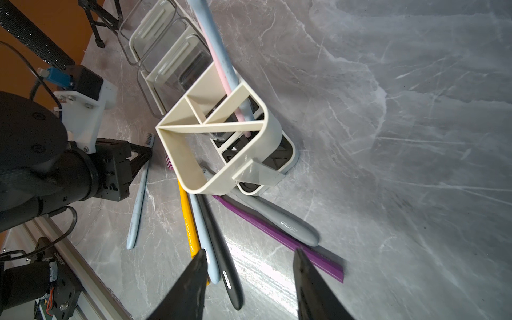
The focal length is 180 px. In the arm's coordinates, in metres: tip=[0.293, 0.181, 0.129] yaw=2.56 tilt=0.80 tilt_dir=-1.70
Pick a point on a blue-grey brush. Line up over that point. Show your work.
Blue-grey brush: at (218, 47)
Where the gripper would land: (293, 230)
Gap right in the picture ≈ -0.005 m
Gap up in the picture ≈ 0.099 m
Picture right, in the arm's axes = (cos(yaw), sin(yaw)) = (cos(2.56), sin(2.56)) = (-0.836, 0.549)
Picture up, in the arm's axes = (-sin(yaw), cos(yaw)) = (-0.549, -0.836)
Move = gap right × picture right + gap up × picture up = -0.005 × (-0.836, 0.549) + 0.099 × (-0.549, -0.836) = (-0.050, -0.086) m
New position = tip + move = (0.293, 0.181) + (-0.050, -0.086) = (0.243, 0.095) m
Length of the move = √((-0.050)² + (-0.086)²) = 0.099 m
Already lined up (within 0.02 m)? 0.099 ≥ 0.02, so no
